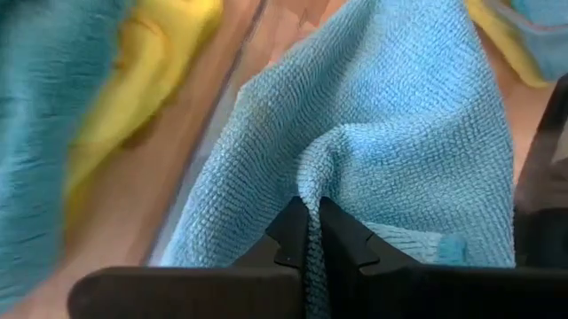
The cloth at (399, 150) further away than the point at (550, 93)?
No
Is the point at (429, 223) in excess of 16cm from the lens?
No
